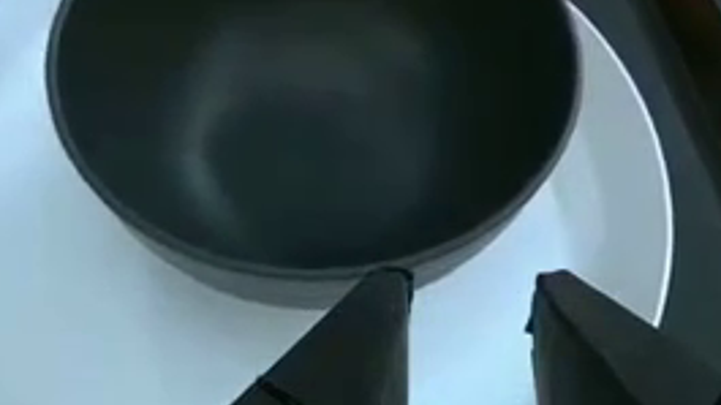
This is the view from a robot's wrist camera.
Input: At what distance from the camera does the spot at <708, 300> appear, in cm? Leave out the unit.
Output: 30.0
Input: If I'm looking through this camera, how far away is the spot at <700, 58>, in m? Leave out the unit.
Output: 0.347
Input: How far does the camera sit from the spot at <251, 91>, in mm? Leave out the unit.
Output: 307
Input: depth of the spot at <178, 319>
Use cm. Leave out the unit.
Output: 28.7
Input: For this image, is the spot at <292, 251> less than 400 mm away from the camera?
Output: Yes.
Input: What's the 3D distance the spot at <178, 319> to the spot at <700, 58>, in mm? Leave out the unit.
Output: 224
